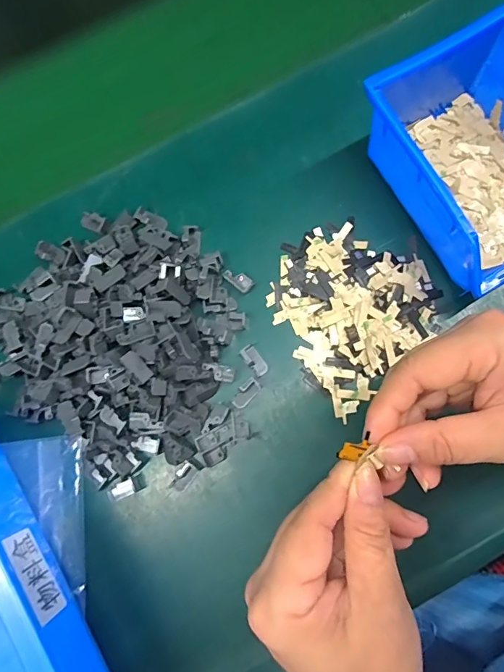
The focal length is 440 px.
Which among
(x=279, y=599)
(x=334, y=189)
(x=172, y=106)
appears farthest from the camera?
(x=172, y=106)

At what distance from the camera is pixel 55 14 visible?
835 mm

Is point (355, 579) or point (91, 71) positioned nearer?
point (355, 579)

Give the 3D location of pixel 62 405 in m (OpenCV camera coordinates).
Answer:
(-0.119, 0.044, 0.292)

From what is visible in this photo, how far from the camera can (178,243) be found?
314 mm

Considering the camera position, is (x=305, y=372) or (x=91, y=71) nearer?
(x=305, y=372)

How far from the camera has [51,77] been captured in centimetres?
65.0

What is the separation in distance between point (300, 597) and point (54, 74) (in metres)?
0.74

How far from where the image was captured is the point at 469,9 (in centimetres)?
33.9

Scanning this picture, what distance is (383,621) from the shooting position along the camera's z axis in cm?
16.4

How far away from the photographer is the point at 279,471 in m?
0.28

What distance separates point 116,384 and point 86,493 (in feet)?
0.24

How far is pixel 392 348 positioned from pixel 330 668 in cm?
17.8

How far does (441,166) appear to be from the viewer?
0.29m

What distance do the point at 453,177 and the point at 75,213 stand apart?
0.27m

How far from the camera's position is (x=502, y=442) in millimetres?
169

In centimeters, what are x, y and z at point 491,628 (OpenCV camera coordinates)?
(15.5, 18.9, 27.5)

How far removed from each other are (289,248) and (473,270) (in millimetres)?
123

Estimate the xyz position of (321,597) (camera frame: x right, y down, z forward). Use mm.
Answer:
(28, 102, 172)

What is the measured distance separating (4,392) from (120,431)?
0.09 meters

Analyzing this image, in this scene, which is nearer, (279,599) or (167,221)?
(279,599)

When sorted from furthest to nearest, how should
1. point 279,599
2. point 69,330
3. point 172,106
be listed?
point 172,106
point 69,330
point 279,599

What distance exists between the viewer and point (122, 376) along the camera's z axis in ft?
0.93
